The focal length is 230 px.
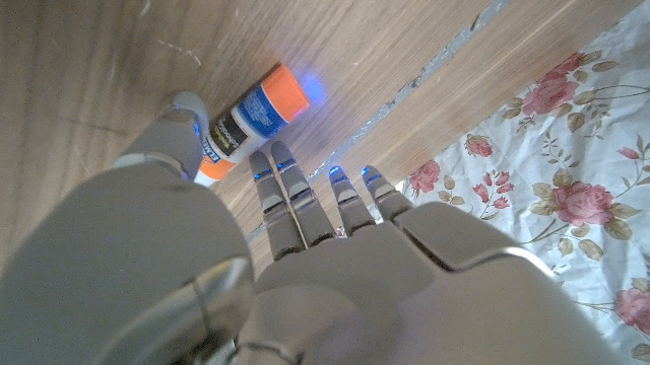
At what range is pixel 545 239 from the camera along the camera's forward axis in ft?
1.066

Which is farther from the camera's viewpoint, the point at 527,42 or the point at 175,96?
the point at 527,42

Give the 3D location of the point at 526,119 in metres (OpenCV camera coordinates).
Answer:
(0.325, -0.099, 0.358)

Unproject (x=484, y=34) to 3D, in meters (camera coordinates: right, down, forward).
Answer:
(0.148, -0.126, 0.204)

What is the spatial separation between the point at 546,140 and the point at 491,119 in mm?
82

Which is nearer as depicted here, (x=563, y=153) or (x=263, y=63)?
(x=263, y=63)

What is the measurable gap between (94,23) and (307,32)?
92 millimetres

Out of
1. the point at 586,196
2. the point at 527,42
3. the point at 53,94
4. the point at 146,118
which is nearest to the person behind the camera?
the point at 53,94

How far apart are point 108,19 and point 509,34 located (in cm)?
30.8

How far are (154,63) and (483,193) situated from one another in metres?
0.448

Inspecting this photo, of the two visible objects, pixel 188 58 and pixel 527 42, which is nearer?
pixel 188 58

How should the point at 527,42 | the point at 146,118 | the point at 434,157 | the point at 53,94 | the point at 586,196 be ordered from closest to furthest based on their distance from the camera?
1. the point at 53,94
2. the point at 146,118
3. the point at 527,42
4. the point at 586,196
5. the point at 434,157

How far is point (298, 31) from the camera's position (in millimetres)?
126

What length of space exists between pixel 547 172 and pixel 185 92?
456 millimetres

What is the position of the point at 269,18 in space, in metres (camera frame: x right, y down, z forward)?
(-0.025, -0.078, 0.114)

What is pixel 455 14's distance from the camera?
0.169 m

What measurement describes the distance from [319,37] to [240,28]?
0.046 metres

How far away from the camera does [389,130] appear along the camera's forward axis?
0.266 m

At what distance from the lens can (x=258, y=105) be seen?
0.423 feet

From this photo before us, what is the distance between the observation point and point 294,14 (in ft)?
0.387

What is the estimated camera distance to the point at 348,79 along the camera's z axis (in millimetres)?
172

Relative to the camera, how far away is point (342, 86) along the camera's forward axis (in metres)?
0.175

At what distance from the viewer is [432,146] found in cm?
38.2
